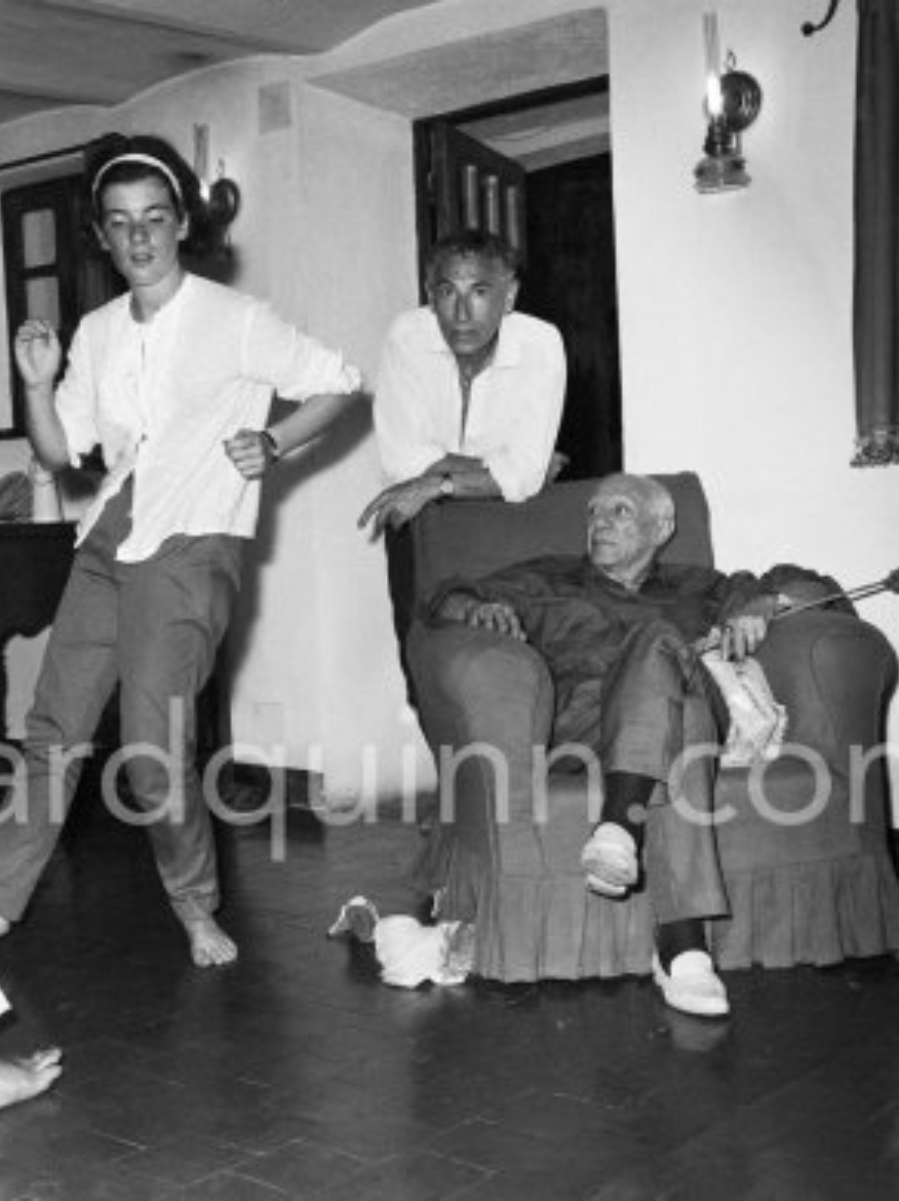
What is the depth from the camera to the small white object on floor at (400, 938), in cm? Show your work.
Edge pixels: (327, 928), (471, 968)
Physical size parallel to the image plane ≈ 31.8 cm
Size in pixels = √((471 - 327)² + (968 - 928)²) = 149 px
Focal length ≈ 1600 px
Depth = focal length · physical size / size in pixels = 1600 · 31.8 / 149 = 341.5 cm
